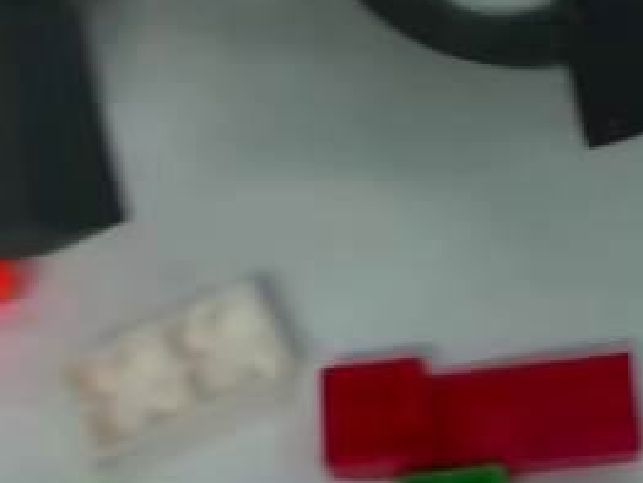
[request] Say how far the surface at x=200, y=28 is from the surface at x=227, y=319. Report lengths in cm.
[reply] Approximately 5.4 cm.
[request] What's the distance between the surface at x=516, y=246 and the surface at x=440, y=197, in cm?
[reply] Approximately 1.5 cm.
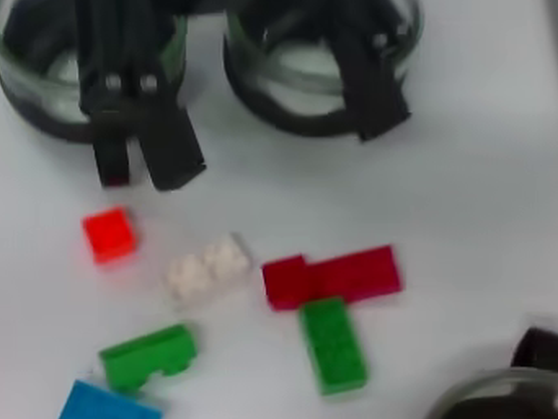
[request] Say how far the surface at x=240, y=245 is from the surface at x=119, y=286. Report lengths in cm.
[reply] Approximately 4.9 cm.
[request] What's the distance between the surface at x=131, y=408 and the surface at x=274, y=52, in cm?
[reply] Approximately 15.7 cm.
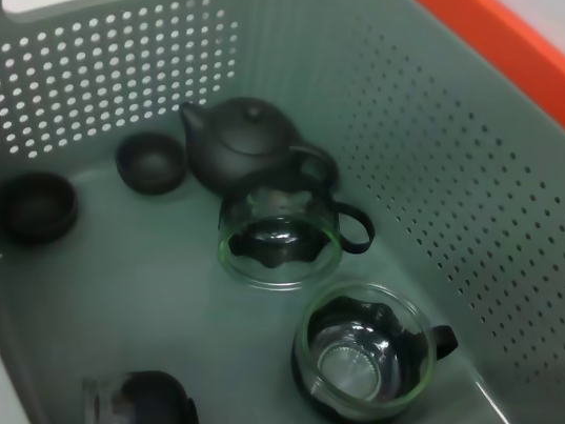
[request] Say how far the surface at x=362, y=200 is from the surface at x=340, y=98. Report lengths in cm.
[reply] Approximately 7.4 cm.
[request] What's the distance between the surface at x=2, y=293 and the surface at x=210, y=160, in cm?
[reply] Approximately 15.2 cm.
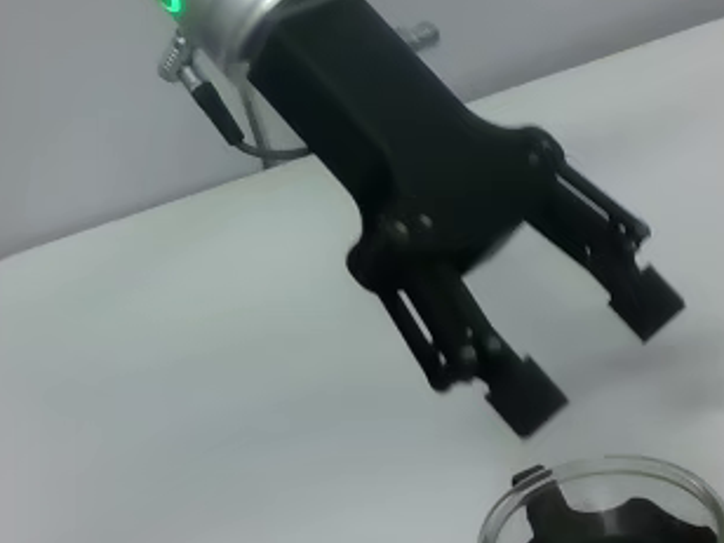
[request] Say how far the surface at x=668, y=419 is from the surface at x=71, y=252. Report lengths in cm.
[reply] Approximately 38.5 cm.
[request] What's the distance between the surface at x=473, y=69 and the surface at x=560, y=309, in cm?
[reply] Approximately 24.7 cm.
